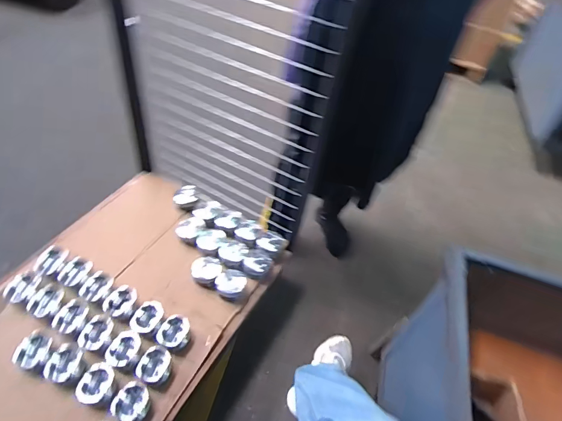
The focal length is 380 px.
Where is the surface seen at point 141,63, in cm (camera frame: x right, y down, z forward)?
(-44.7, -46.8, 120.2)

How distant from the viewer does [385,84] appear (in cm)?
104.3

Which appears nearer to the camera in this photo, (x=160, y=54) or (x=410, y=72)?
(x=410, y=72)

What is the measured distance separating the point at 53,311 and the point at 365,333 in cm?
101.5

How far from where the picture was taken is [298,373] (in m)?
0.937

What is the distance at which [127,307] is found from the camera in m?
1.066

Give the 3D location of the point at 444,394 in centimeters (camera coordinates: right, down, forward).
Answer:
(26.8, 30.3, 63.4)

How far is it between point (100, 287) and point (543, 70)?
242.6 cm

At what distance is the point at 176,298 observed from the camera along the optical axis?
116.2 centimetres

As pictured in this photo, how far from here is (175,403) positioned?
95.3 centimetres

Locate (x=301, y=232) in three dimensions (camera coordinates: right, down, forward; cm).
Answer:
(8.1, 9.0, 156.3)

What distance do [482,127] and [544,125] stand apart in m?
0.408

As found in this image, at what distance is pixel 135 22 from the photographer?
112.8cm

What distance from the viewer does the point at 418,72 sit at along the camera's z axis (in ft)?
3.412

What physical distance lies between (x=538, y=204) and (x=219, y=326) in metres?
1.598

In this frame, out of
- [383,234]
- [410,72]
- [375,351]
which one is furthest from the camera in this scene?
[383,234]

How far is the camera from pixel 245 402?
115.3 centimetres

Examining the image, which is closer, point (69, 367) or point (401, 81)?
point (69, 367)

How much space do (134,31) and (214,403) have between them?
1153 millimetres

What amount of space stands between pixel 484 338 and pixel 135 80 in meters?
1.245

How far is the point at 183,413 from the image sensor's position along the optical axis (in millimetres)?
1077

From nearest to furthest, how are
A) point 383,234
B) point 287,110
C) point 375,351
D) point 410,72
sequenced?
point 410,72, point 287,110, point 375,351, point 383,234
